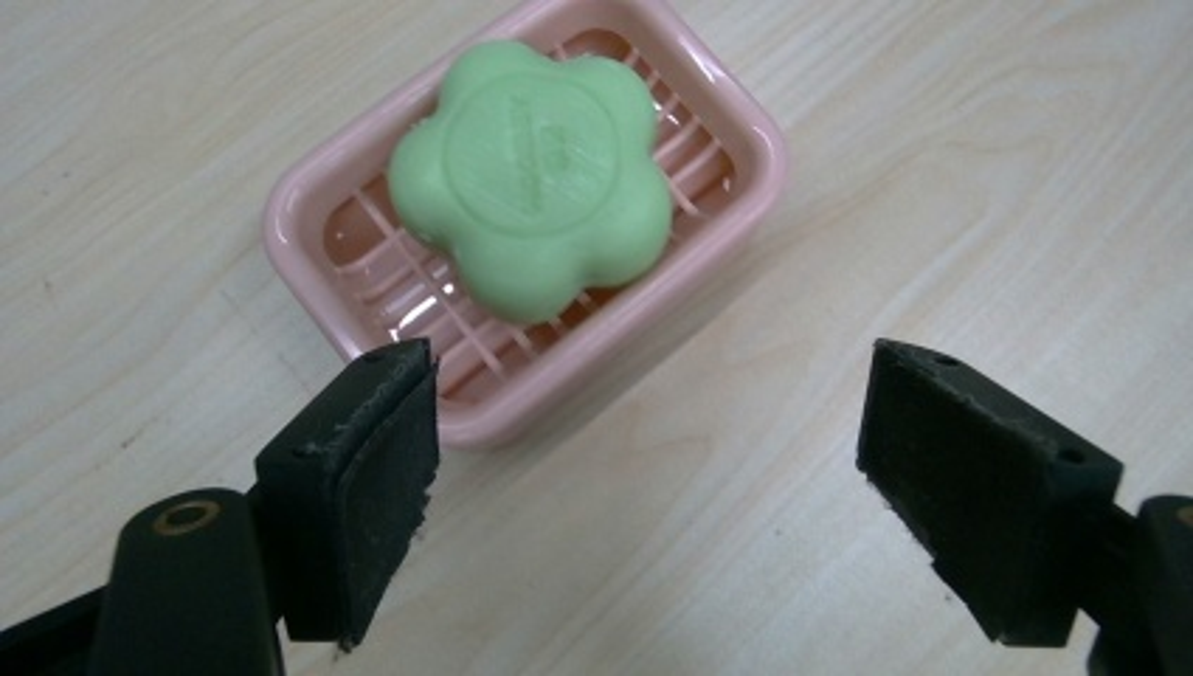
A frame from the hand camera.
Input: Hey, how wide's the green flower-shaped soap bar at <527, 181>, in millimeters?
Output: 63 millimeters.
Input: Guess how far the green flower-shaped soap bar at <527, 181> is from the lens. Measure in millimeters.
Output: 132 millimeters.
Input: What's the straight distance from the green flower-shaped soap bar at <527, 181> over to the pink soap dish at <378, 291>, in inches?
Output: 2.4 inches.
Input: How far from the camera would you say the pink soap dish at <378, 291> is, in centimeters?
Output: 16.7 centimeters.
